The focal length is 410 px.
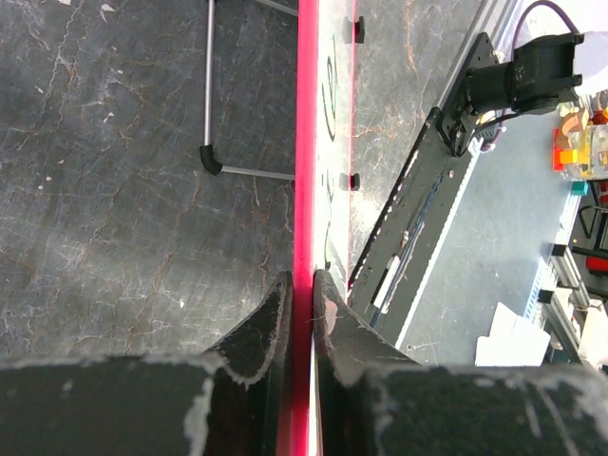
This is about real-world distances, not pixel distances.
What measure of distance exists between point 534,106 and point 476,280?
27.6 centimetres

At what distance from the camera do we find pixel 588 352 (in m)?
0.937

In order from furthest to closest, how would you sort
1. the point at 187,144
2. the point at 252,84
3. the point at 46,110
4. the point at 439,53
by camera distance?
the point at 439,53
the point at 252,84
the point at 187,144
the point at 46,110

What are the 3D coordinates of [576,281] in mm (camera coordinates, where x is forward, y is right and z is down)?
(911, 614, 121)

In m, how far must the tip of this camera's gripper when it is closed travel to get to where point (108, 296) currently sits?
0.203

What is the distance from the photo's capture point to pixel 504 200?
2.309 feet

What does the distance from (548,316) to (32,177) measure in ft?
3.010

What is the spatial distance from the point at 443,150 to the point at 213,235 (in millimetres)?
367

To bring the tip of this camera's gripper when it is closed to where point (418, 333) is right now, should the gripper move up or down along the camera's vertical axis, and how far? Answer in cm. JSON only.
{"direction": "down", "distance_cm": 12.4}

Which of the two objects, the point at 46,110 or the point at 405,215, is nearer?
the point at 46,110

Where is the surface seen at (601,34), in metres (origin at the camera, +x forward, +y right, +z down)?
(0.452, 0.334, -0.217)

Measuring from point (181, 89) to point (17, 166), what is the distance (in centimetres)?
12.7

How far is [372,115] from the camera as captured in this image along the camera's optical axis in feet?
1.544

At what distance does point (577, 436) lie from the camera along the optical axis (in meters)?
0.032

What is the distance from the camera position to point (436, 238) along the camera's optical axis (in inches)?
22.29

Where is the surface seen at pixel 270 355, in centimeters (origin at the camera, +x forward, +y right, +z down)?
(7.8, -0.6, 2.4)

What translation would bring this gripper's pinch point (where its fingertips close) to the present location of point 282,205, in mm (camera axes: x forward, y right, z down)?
(242, -20, -40)

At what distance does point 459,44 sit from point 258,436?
25.40 inches

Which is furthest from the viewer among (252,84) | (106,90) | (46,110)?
(252,84)

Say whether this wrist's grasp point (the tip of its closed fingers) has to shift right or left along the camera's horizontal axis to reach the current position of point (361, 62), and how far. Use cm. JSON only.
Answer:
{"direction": "right", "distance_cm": 6.4}

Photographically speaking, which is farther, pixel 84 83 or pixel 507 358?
pixel 507 358

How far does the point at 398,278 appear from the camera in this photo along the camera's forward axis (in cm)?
51.7

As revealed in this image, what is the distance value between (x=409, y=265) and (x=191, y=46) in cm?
36.1

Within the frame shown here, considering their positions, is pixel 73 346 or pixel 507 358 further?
pixel 507 358

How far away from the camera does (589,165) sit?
0.860 metres

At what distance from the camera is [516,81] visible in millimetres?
516

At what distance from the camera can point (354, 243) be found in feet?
1.518
